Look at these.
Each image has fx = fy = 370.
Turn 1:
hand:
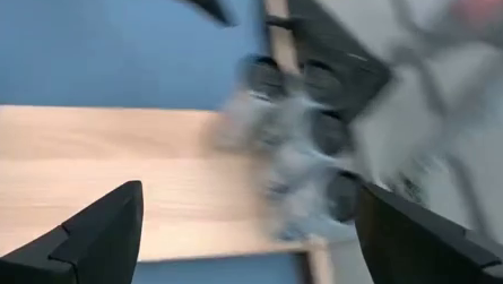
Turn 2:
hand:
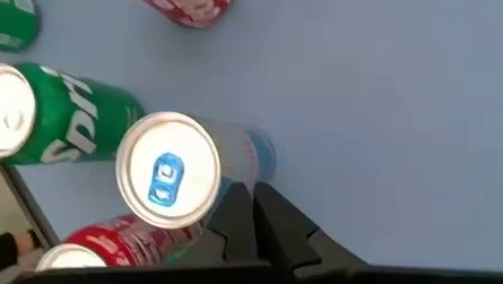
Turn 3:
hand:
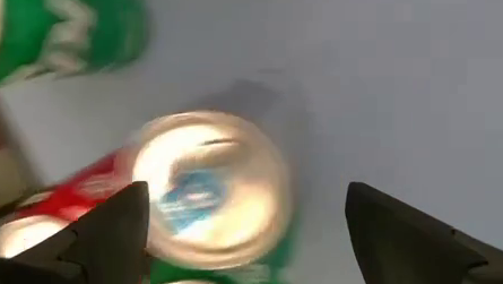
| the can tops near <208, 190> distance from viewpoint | 11.2 cm |
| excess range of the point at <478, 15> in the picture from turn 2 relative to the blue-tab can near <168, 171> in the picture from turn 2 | 7.5 cm |
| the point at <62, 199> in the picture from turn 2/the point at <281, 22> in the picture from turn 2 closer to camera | the point at <281, 22> in the picture from turn 2 |
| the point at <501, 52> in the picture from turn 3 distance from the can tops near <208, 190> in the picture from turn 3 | 16.1 cm |
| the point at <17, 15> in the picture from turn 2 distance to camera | 30.7 cm |
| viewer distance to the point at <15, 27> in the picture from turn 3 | 12.8 cm |
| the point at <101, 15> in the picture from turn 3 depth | 17.3 cm |
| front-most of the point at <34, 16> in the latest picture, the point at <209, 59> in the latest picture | the point at <34, 16> in the latest picture |
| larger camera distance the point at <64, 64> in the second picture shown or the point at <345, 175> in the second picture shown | the point at <64, 64> in the second picture shown |
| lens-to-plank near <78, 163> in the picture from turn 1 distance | 43.1 cm |
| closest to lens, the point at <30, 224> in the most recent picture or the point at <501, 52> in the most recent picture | the point at <30, 224> in the most recent picture |
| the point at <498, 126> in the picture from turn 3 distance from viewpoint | 19.3 cm |
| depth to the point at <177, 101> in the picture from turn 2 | 29.7 cm |
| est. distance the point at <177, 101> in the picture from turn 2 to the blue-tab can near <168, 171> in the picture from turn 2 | 14.6 cm |
